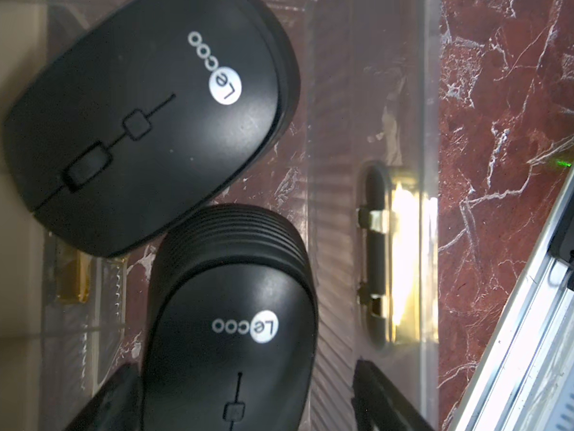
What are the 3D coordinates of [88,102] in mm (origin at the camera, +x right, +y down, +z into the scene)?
(-56, -30, 82)

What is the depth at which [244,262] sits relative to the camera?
96mm

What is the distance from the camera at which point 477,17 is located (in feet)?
1.07

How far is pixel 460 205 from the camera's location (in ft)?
1.11

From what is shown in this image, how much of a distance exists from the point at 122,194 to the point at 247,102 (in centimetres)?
4.4

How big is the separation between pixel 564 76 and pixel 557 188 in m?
0.11

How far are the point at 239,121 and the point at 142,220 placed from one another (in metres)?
0.04

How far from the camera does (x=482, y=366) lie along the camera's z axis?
364mm

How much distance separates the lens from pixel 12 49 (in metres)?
0.09

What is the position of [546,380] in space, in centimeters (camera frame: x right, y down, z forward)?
(26.4, 15.7, 38.2)

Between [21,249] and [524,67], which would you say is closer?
[21,249]

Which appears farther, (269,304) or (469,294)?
(469,294)

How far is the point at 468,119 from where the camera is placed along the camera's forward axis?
333 millimetres

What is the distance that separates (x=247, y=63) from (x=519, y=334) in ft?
1.32

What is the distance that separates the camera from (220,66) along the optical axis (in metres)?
0.09

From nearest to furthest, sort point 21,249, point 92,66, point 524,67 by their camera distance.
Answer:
point 92,66, point 21,249, point 524,67

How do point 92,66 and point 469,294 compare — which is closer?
point 92,66

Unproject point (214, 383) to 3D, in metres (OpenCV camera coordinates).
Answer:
(-0.022, 0.047, 0.097)

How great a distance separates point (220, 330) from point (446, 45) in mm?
336

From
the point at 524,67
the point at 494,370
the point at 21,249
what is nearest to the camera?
the point at 21,249

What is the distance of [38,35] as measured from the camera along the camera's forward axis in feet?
0.32

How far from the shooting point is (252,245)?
0.324ft

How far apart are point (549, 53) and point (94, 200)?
43.7 cm
